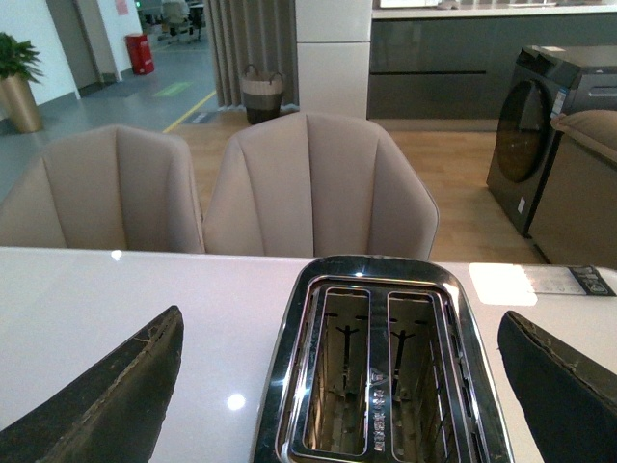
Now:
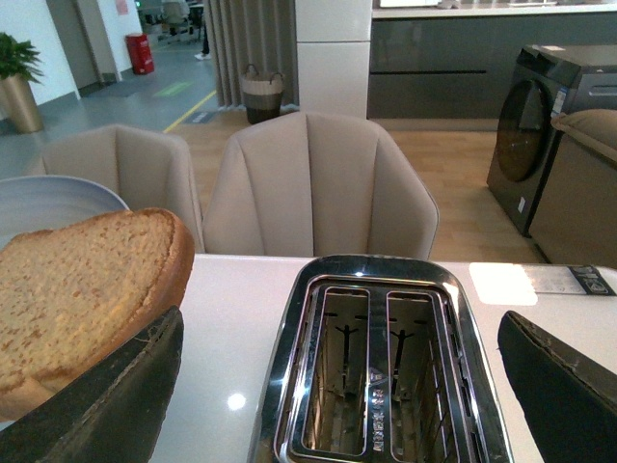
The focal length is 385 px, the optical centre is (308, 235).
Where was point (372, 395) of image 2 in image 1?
[373, 396]
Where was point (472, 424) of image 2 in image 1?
[473, 424]
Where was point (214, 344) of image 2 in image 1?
[214, 345]
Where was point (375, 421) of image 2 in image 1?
[376, 421]
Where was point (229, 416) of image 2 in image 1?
[229, 416]
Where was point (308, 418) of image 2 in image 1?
[308, 418]
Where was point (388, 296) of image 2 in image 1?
[389, 297]
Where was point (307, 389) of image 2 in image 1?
[307, 389]
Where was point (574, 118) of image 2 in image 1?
[573, 118]
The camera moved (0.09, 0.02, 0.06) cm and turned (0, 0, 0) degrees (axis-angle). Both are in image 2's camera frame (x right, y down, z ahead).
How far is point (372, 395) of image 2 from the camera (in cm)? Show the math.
Match in image 1: (373, 396)
Lens distortion: small
Without the rotation = (373, 396) rotated by (0, 0, 0) degrees = (373, 396)
Shift in x = 373 − 372 = 1 px, too small to triangulate
Depth ≈ 24.7 cm
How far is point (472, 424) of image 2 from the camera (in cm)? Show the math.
Match in image 1: (473, 424)
Lens distortion: small
Without the rotation = (473, 424) rotated by (0, 0, 0) degrees = (473, 424)
Shift in x = 473 − 472 = 1 px, too small to triangulate
Depth ≈ 23.2 cm
